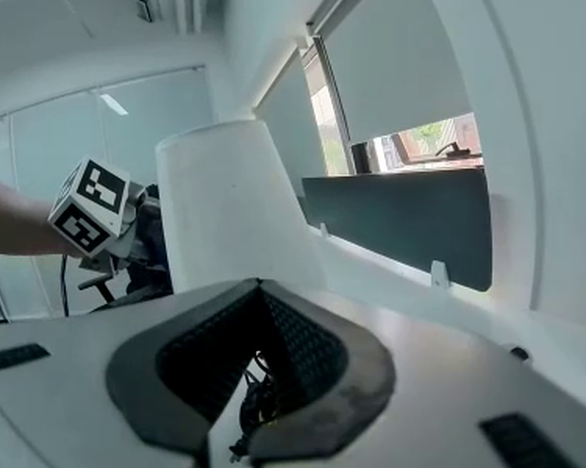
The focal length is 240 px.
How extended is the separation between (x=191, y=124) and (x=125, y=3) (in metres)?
1.823

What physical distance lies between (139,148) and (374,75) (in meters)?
2.465

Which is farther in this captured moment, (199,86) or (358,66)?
(199,86)

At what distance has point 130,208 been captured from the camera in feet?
0.790

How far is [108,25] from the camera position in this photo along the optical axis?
1.557m

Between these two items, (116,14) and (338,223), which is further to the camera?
(116,14)

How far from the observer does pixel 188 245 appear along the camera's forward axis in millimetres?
175

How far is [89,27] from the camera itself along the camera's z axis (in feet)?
4.795

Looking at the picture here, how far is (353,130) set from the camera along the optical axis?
104.9cm

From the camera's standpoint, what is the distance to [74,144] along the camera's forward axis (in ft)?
6.091

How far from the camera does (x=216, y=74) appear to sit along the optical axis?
2221 millimetres

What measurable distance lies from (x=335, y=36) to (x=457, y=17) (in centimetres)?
78.2

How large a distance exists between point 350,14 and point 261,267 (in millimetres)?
1097

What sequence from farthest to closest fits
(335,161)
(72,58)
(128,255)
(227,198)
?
1. (72,58)
2. (335,161)
3. (128,255)
4. (227,198)

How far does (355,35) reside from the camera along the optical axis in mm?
750

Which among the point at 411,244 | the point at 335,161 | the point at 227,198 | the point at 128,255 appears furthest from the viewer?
the point at 335,161

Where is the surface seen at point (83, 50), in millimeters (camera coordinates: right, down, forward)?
(-2447, -1972, 1549)

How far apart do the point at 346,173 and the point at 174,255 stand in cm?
118.1

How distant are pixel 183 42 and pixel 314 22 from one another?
2.144m

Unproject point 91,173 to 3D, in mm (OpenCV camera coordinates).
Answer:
(-211, -51, 192)

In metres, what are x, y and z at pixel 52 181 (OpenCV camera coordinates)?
(-2.714, -0.407, 1.867)

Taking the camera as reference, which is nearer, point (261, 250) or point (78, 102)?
point (261, 250)

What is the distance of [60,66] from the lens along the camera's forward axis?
1.495m
